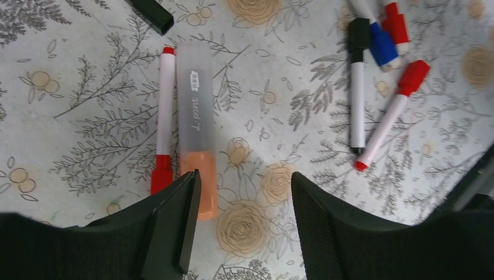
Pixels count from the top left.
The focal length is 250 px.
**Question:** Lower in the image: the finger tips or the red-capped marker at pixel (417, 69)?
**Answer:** the finger tips

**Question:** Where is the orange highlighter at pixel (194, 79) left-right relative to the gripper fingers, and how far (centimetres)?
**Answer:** left 3.2

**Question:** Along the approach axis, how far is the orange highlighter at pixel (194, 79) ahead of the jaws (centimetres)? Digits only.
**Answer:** 5.3

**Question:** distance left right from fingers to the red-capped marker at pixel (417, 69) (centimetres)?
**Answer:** right 14.1

